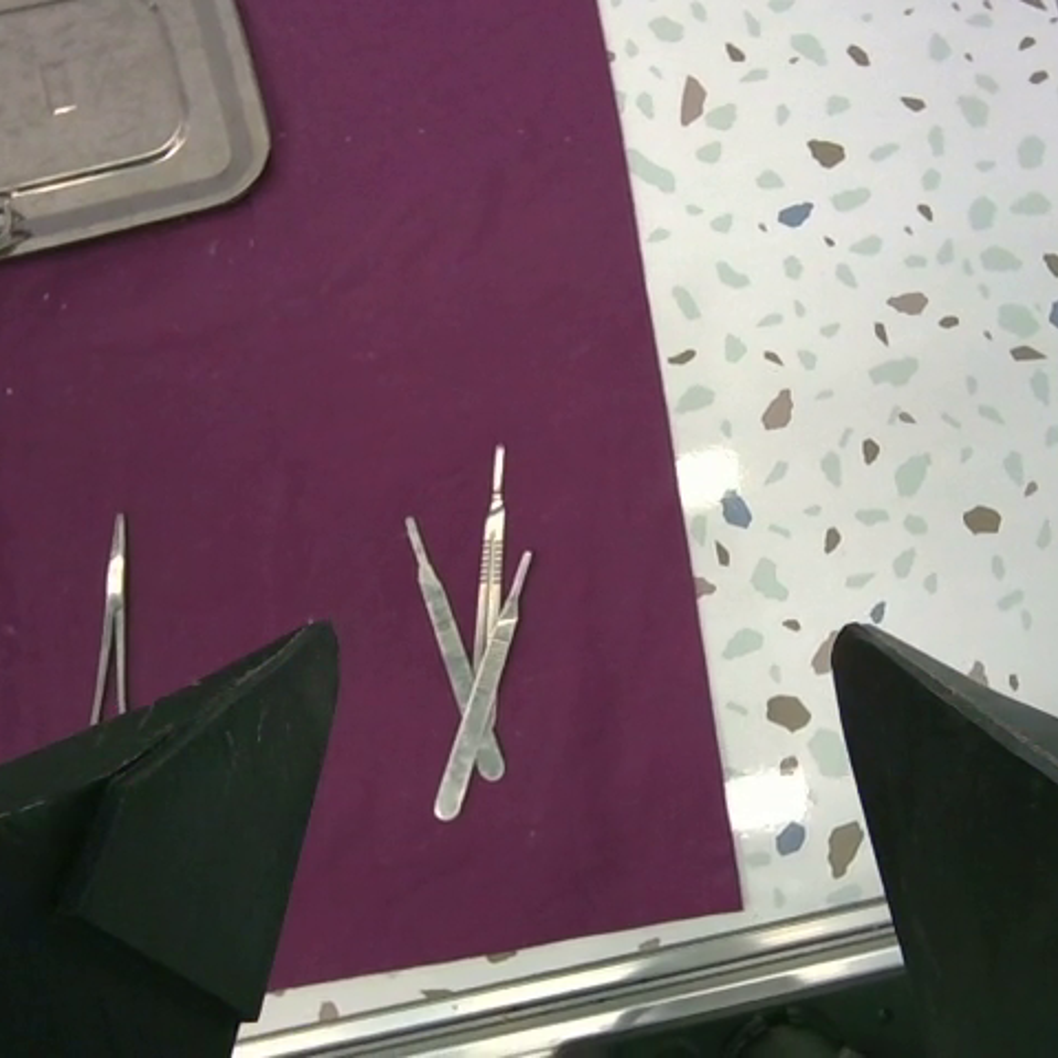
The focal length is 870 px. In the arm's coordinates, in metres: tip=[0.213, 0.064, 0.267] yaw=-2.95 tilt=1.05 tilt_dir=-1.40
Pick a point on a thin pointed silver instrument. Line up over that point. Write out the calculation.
Thin pointed silver instrument: at (113, 638)
Spot straight below the gripper: (566, 677)
Offset right in the image ≈ -0.204 m
Offset up in the image ≈ 0.016 m
Image right, in the arm's axes = (cos(yaw), sin(yaw)) = (cos(-2.95), sin(-2.95)) = (-0.982, -0.190)
Image up, in the arm's axes = (-sin(yaw), cos(yaw)) = (0.190, -0.982)
Move = offset right × image right + offset up × image up = -0.204 × (-0.982, -0.190) + 0.016 × (0.190, -0.982) = (0.203, 0.023) m
New position = tip + move = (0.213, 0.064) + (0.203, 0.023) = (0.416, 0.087) m
Distance to move = √(0.203² + 0.023²) = 0.204 m
Lined up before moving (within 0.02 m)? 0.204 ≥ 0.02, so no
